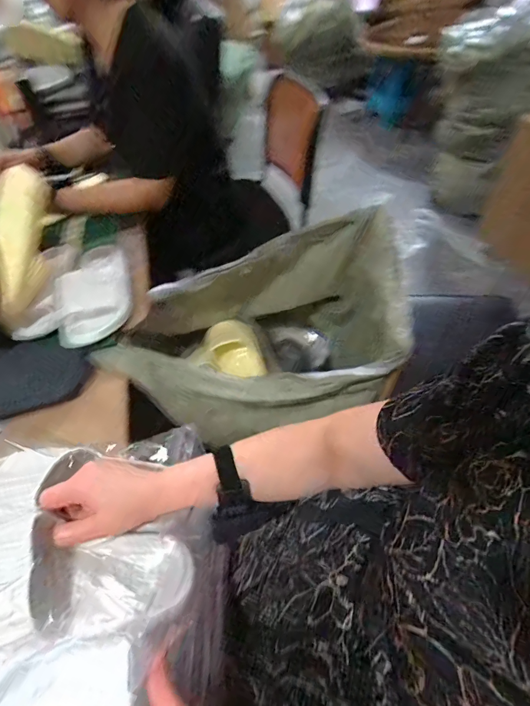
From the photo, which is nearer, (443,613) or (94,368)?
(443,613)

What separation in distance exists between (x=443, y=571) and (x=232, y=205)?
1.47 meters

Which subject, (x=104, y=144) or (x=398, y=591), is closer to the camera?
(x=398, y=591)

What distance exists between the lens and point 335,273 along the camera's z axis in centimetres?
93.4

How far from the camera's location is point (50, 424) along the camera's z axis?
0.55 meters

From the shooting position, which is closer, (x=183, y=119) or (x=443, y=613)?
(x=443, y=613)

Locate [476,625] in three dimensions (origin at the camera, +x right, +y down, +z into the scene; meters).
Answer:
(0.121, 0.156, 0.210)

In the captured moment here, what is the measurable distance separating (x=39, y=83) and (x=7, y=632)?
2033 millimetres

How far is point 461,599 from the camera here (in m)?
0.22

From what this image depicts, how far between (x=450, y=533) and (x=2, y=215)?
0.77 m

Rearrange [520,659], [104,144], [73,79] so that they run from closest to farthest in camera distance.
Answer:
1. [520,659]
2. [104,144]
3. [73,79]

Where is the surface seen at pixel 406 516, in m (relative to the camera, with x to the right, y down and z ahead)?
(0.103, 0.120, 0.269)

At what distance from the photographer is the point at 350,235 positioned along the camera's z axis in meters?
0.82

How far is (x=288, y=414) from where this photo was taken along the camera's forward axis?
26.45 inches

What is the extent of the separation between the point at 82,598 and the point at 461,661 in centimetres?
32.1

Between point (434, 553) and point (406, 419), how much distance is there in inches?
4.17

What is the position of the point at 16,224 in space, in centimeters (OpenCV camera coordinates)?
(-43.4, -22.4, 64.2)

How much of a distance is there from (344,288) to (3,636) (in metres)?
0.88

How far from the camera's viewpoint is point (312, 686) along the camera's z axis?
15.20 inches

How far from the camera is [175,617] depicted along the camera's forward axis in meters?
0.36

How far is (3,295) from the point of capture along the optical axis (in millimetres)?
627

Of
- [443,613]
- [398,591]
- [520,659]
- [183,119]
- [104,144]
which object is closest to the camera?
[520,659]

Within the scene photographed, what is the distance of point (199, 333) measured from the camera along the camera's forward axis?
0.94 m
